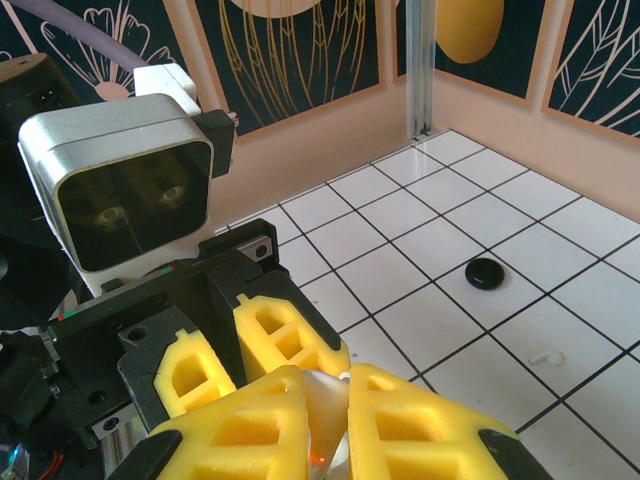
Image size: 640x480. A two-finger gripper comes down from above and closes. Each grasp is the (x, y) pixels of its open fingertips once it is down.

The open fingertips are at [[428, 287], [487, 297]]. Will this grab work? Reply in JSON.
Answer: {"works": false, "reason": "misses"}

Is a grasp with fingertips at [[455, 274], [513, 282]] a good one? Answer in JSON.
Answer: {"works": true}

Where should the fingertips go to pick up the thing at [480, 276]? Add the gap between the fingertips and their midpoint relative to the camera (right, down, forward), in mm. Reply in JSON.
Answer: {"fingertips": [[457, 271], [511, 282]], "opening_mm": 69, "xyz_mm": [219, 44, 526]}

